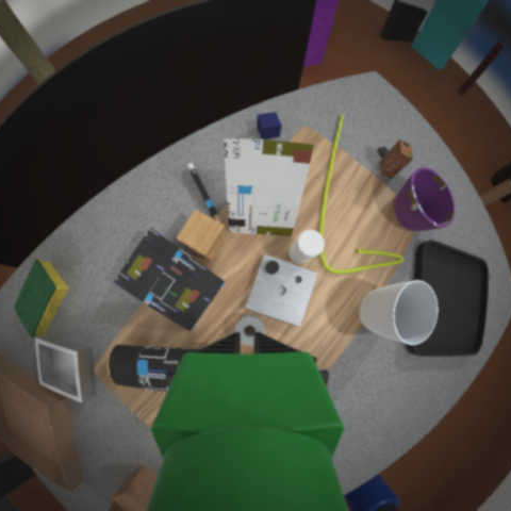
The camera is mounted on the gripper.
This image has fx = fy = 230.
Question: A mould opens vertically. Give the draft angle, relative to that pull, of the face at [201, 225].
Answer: about 90 degrees

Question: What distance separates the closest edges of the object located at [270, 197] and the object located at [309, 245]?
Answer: about 9 millimetres

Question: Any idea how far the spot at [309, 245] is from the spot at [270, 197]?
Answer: about 64 millimetres

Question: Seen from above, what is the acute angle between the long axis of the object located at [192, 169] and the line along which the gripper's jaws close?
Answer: about 63 degrees

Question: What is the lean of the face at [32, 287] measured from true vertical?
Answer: about 90 degrees

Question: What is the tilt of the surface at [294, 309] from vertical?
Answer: about 90 degrees

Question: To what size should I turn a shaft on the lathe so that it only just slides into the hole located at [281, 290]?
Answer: about 11 millimetres

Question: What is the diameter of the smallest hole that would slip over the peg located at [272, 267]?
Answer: about 16 millimetres

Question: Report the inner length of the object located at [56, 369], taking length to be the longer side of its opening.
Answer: about 82 millimetres

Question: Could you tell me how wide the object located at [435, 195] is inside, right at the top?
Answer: about 81 millimetres

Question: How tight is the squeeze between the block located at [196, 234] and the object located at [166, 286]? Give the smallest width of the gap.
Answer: about 7 millimetres

